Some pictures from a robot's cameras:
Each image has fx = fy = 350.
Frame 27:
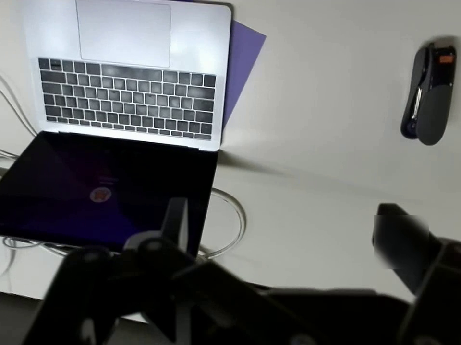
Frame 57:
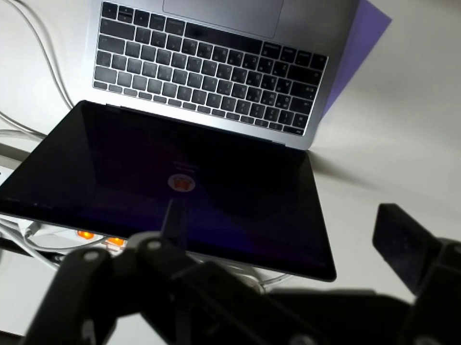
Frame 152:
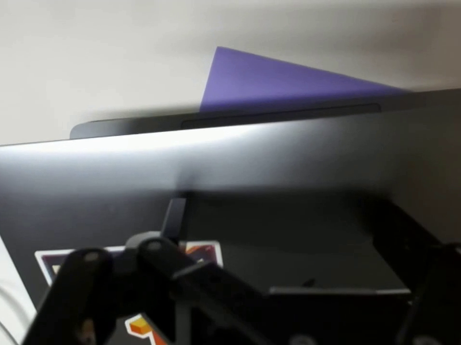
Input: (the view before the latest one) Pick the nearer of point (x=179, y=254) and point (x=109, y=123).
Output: point (x=179, y=254)
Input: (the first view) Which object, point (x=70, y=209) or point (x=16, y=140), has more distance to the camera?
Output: point (x=16, y=140)
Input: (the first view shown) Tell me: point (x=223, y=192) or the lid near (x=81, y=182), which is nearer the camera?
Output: the lid near (x=81, y=182)
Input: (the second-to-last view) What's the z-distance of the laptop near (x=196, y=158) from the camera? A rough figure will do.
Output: 403 mm
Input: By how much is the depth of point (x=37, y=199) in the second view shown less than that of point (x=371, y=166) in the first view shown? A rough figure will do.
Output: 279 mm
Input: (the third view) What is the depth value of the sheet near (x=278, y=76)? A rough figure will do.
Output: 257 mm
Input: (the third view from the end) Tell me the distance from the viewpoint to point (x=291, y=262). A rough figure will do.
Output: 674 mm
